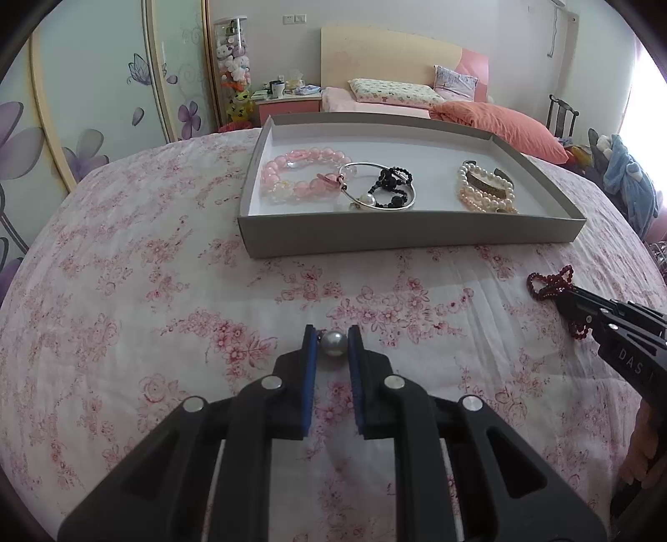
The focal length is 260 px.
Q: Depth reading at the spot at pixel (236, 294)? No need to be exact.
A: Approximately 14 centimetres.
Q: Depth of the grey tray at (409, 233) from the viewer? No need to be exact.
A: Approximately 15 centimetres.
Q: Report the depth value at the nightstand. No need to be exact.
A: Approximately 151 centimetres.
